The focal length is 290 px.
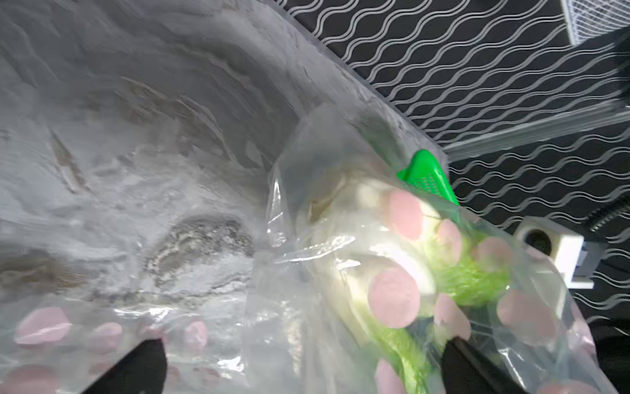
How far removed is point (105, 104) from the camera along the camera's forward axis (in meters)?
0.256

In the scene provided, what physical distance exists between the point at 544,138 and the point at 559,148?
0.134 ft

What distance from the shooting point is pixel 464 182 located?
0.884 meters

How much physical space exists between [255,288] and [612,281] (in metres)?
0.730

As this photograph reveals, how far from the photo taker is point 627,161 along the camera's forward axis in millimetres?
651

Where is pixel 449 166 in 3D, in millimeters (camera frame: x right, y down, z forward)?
(418, -90, 927)

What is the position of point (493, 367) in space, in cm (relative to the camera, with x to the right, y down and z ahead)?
(4.7, 4.2, 8.0)

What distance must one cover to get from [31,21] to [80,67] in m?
0.042

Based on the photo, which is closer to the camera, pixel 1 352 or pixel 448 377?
pixel 448 377

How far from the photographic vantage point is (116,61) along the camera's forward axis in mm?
267

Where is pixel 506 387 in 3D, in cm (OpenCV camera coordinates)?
(4.6, 4.3, 7.3)

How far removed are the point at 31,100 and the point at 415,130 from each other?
27.72 inches

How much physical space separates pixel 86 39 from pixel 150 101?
67 mm

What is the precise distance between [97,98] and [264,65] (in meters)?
0.210

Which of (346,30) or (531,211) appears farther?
(531,211)

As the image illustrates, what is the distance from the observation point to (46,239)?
0.216 metres

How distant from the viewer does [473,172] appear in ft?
2.868

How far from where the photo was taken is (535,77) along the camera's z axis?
0.623 meters

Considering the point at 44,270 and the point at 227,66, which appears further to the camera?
the point at 227,66

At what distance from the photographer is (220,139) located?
336 millimetres

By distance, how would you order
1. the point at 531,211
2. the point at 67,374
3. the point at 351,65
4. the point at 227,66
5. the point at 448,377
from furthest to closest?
the point at 531,211
the point at 351,65
the point at 227,66
the point at 67,374
the point at 448,377

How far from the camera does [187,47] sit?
32.0 centimetres

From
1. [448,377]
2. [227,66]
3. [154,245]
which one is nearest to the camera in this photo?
[448,377]
